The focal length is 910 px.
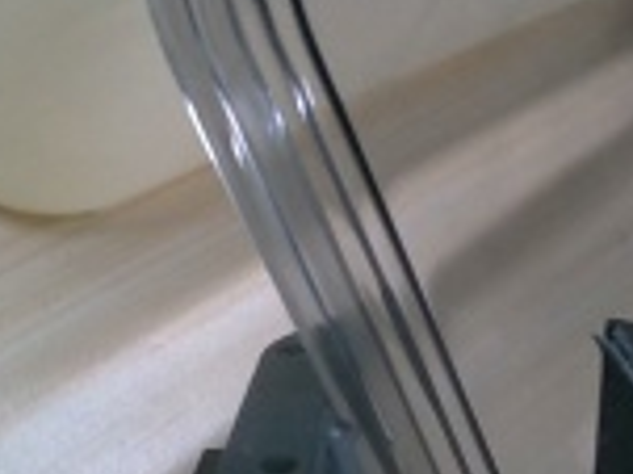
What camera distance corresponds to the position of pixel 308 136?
0.284 ft

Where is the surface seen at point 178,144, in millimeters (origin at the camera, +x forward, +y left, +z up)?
(188, 27, 18)

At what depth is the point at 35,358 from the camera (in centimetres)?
16.8

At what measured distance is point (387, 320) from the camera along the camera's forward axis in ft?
0.276

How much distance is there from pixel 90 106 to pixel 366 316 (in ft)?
0.308

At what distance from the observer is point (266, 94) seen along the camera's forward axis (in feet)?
0.285

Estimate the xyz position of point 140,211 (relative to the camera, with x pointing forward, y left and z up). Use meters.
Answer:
(0.198, 0.037, 0.005)

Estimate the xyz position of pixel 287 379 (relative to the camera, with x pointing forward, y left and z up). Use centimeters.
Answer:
(9.5, 0.3, -1.5)

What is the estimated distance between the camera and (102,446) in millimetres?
161

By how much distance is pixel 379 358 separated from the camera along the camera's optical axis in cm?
8.4

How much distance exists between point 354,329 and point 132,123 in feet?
0.324

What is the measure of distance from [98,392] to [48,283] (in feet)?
0.083

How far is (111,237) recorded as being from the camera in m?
0.191

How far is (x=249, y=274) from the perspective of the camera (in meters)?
0.197

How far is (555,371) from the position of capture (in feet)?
0.528
